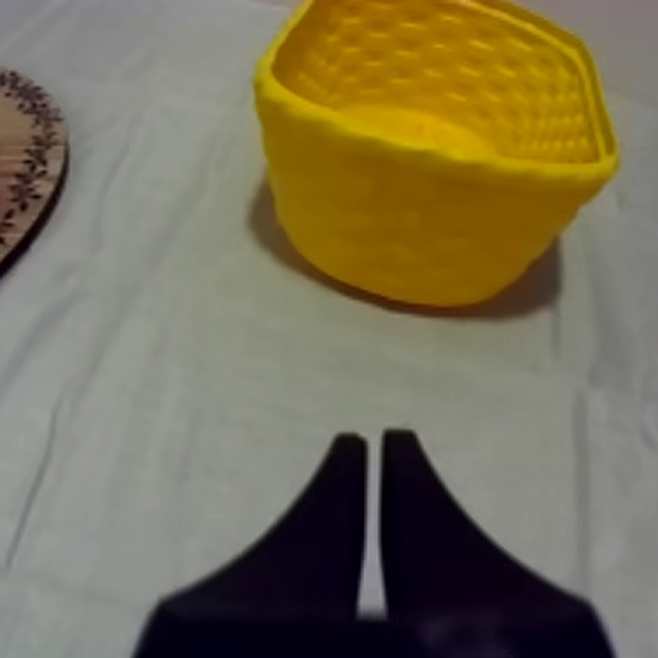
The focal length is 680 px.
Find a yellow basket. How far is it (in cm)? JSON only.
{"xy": [424, 196], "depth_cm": 29.5}
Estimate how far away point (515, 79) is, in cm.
44.8
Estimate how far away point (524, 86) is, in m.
0.446
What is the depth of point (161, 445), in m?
0.280
